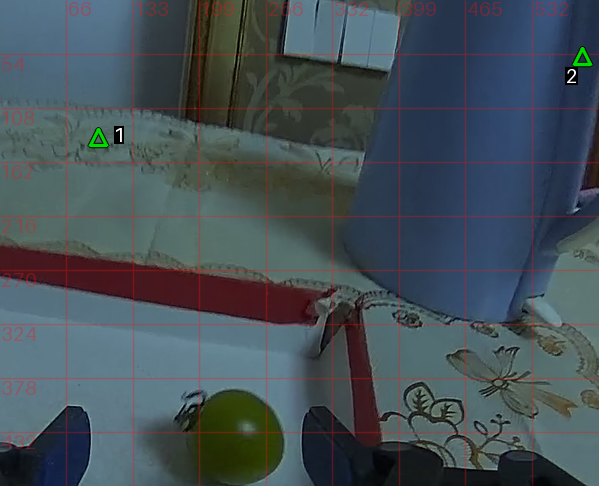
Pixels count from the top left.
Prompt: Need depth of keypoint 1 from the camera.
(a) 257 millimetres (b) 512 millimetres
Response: b

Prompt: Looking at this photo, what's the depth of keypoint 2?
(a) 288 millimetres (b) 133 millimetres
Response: a

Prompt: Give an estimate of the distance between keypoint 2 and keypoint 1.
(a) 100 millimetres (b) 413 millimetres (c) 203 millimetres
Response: b

